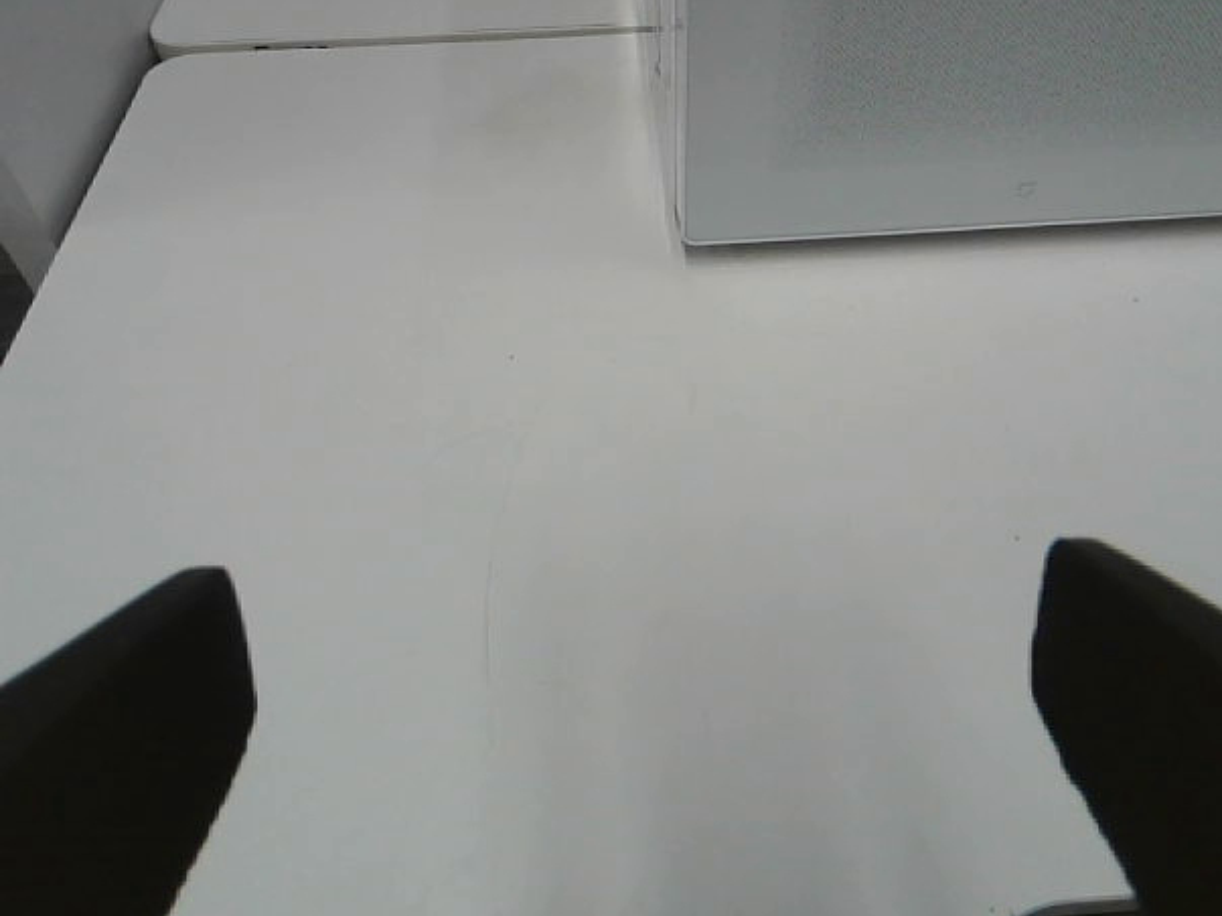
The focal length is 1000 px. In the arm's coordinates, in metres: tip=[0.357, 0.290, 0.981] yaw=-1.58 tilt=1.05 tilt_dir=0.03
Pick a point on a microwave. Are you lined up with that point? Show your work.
Microwave: at (973, 104)
Going straight down, the gripper lands: below the picture
Gap right in the picture ≈ 0.150 m
Gap up in the picture ≈ 0.361 m
Picture right, in the arm's axes = (cos(yaw), sin(yaw)) = (cos(-1.58), sin(-1.58)) = (-0.009, -1.000)
Picture up, in the arm's axes = (-sin(yaw), cos(yaw)) = (1.000, -0.009)
Move = gap right × picture right + gap up × picture up = 0.150 × (-0.009, -1.000) + 0.361 × (1.000, -0.009) = (0.360, -0.153) m
Goal = tip + move = (0.357, 0.290) + (0.360, -0.153) = (0.717, 0.137) m
Length of the move = √(0.360² + (-0.153)²) = 0.391 m
Lined up (within 0.02 m)? 0.391 ≥ 0.02, so no
